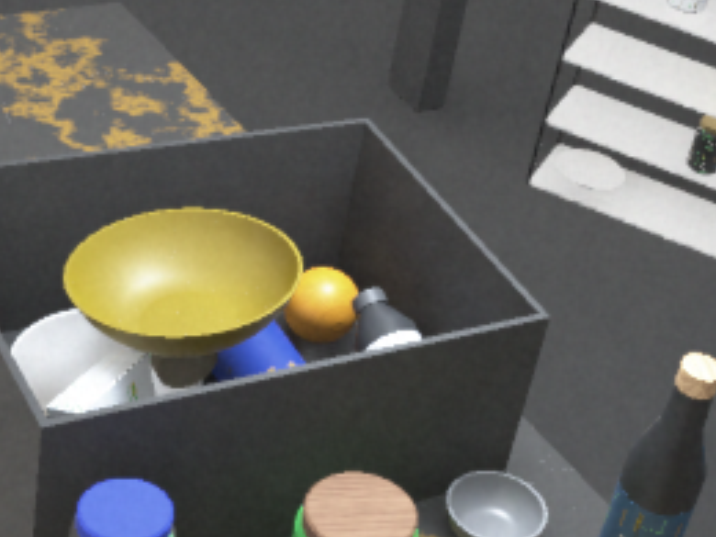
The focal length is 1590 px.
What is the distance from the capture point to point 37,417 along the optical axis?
1.046 m

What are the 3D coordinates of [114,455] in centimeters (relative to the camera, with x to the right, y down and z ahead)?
(-16.1, 12.5, 108.5)

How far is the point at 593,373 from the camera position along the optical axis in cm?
287.3

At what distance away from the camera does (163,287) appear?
125.6 centimetres

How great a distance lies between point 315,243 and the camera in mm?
1480

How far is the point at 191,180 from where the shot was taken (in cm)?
136.6

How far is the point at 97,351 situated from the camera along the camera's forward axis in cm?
133.4

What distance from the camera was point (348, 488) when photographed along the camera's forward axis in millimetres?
1130

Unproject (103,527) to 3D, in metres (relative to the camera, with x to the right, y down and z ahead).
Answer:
(-0.158, 0.162, 1.023)

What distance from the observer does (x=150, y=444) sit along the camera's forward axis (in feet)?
3.593

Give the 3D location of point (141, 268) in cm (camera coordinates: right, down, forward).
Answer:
(-16.6, 0.0, 125.8)

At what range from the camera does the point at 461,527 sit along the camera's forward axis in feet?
4.017
